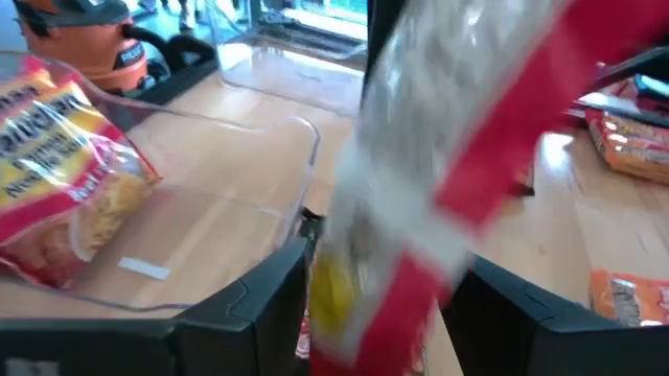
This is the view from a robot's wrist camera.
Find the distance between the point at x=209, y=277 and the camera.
Along the camera's viewing axis, the point at x=209, y=277 is 0.276 metres out.
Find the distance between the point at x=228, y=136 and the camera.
Along the camera's viewing axis, the point at x=228, y=136 is 0.410 metres out.
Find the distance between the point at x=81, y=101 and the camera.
Along the camera's viewing axis, the point at x=81, y=101 is 0.257 metres out.
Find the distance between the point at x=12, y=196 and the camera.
Along the camera's viewing axis, the point at x=12, y=196 is 0.210 metres out.
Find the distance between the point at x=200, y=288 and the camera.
Along the camera's viewing axis, the point at x=200, y=288 is 0.267 metres out.
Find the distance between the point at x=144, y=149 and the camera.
Along the camera's viewing axis, the point at x=144, y=149 is 0.371 metres out.
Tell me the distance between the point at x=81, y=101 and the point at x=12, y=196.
The segment joining the point at x=81, y=101 and the point at x=12, y=196 has a length of 0.087 metres.
